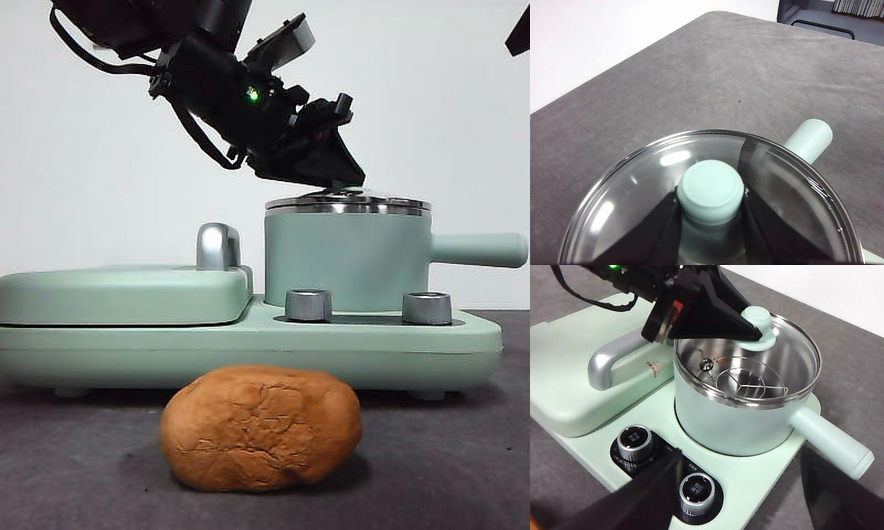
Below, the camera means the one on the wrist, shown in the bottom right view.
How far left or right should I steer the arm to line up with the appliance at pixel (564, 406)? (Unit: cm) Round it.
Roughly 18 centimetres left.
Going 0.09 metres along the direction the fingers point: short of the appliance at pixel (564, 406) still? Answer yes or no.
yes
